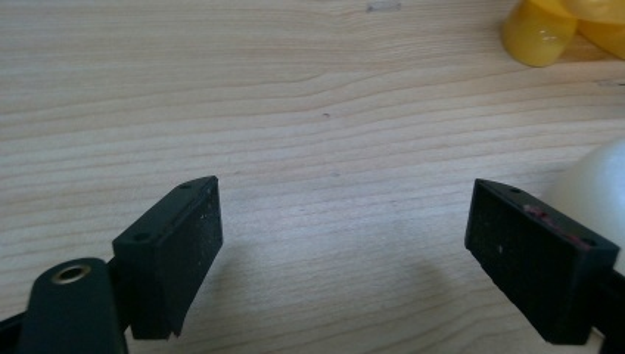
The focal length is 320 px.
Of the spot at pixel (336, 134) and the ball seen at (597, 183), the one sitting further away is the spot at pixel (336, 134).
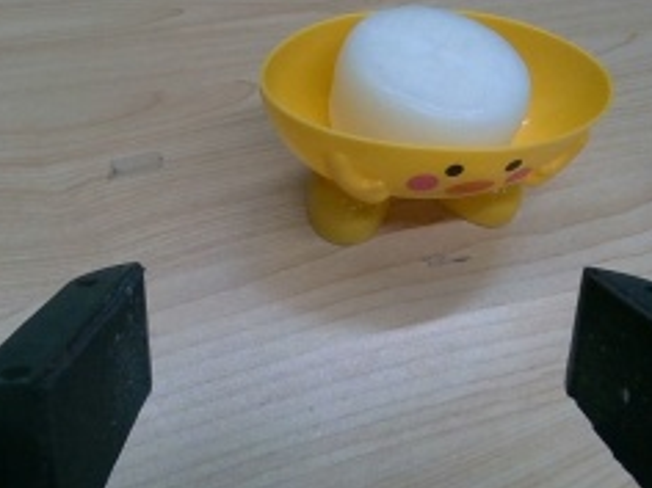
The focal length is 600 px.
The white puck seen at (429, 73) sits 193 millimeters from the camera.
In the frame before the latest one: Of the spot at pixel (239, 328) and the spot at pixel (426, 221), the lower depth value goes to the spot at pixel (239, 328).
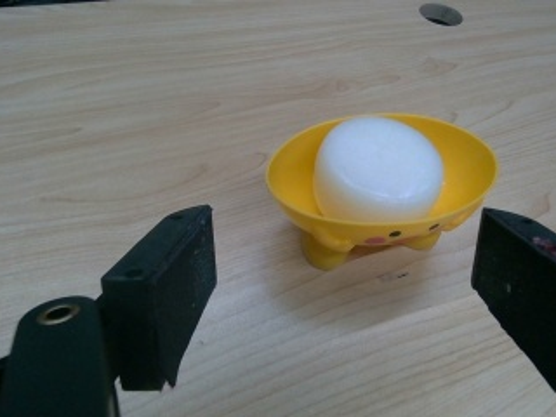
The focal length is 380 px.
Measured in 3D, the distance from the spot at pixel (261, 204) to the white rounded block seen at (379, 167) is 89 millimeters.
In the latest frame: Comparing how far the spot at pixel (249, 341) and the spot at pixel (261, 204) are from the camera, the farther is the spot at pixel (261, 204).
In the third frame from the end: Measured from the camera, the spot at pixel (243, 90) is 147 millimeters away.
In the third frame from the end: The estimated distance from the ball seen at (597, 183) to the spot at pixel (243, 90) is 135 millimeters.
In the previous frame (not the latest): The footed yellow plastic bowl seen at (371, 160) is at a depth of 187 millimeters.
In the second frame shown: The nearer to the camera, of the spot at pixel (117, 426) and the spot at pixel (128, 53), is the spot at pixel (117, 426).
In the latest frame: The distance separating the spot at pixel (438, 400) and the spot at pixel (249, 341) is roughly 98 millimeters.
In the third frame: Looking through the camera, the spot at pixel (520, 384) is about 183 millimeters away.
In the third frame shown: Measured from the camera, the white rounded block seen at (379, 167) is 179 millimeters away.
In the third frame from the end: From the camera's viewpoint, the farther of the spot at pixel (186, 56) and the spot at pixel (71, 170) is the spot at pixel (186, 56).
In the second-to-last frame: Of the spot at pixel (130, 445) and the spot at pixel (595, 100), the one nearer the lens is the spot at pixel (130, 445).
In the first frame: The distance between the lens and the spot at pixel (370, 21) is 180 millimeters.
